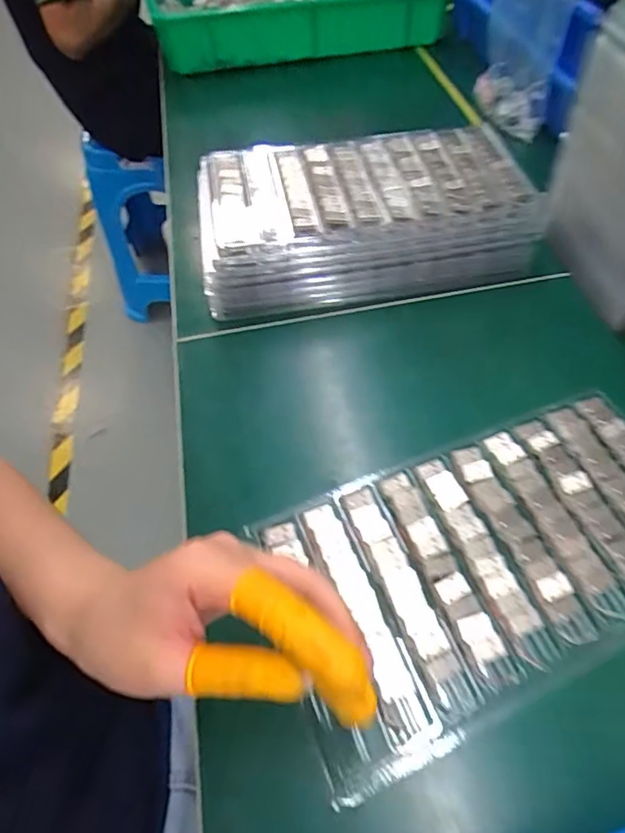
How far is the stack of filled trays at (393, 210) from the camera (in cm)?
51.3
